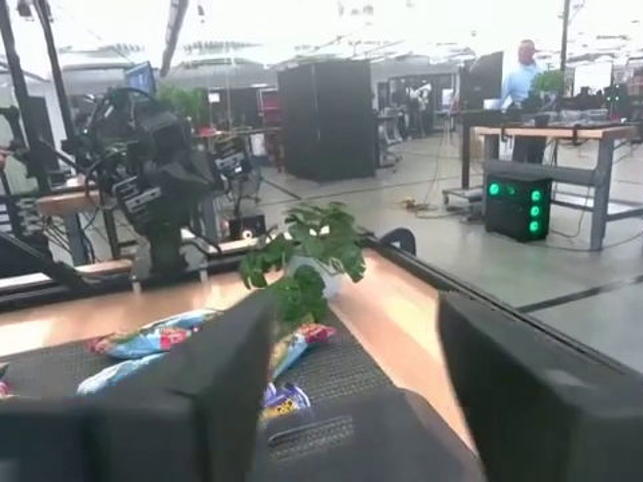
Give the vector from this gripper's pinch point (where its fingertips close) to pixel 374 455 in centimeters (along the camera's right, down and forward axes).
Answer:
(3.1, 14.7, 22.6)

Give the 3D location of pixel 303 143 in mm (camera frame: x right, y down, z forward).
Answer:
(-211, -1115, 5030)

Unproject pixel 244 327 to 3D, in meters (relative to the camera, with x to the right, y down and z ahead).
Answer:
(-0.014, 0.016, 0.081)

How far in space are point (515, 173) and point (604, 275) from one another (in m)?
1.083

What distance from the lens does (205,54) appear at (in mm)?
4807

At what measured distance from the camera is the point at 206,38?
476.4 cm

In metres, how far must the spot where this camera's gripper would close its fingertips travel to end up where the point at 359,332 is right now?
0.427

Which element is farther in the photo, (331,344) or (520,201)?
(520,201)

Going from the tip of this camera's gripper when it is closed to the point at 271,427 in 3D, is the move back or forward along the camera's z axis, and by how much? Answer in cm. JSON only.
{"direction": "forward", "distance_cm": 26.3}

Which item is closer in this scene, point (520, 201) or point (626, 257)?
point (626, 257)

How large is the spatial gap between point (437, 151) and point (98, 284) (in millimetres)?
4893

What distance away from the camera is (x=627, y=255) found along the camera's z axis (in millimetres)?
3045

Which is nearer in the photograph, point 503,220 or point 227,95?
point 503,220

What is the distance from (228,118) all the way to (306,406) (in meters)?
4.960

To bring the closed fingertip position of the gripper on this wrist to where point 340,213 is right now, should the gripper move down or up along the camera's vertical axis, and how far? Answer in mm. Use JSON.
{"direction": "up", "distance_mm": 57}

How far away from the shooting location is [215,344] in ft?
0.243

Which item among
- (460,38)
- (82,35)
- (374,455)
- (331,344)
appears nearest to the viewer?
(374,455)

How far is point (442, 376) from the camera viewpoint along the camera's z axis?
0.428 meters

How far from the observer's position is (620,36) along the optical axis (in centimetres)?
436.2

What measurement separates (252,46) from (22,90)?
11.172ft

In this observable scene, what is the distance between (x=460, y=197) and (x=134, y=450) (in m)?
4.509

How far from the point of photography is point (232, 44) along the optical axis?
4.821m

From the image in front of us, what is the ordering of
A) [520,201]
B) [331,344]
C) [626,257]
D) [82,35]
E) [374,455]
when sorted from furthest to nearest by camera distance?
[82,35], [520,201], [626,257], [331,344], [374,455]

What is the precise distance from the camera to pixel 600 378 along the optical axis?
0.064m

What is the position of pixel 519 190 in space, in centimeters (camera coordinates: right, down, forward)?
(156.4, -39.7, 346.4)

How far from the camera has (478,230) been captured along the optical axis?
3827mm

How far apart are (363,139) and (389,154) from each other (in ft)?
1.220
